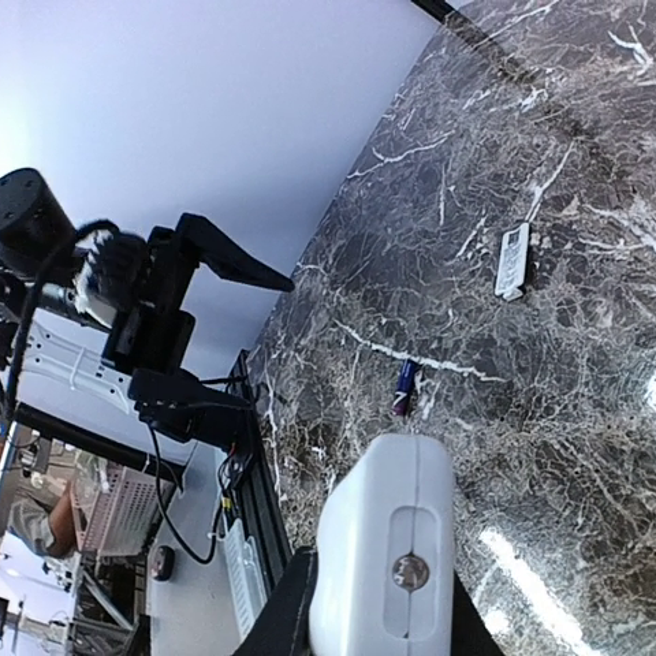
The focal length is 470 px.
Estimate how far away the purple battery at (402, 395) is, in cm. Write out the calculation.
Actual size ≈ 4.2 cm
Opposite edges: (398, 414), (411, 361)
Apparent size = √((411 - 398)² + (414 - 361)²) = 55 px
Distance from the camera = focal length × actual size / apparent size = 470 × 4.2 / 55 = 35.9 cm
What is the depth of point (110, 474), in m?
0.814
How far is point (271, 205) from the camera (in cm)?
73.4
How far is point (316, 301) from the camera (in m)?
0.602
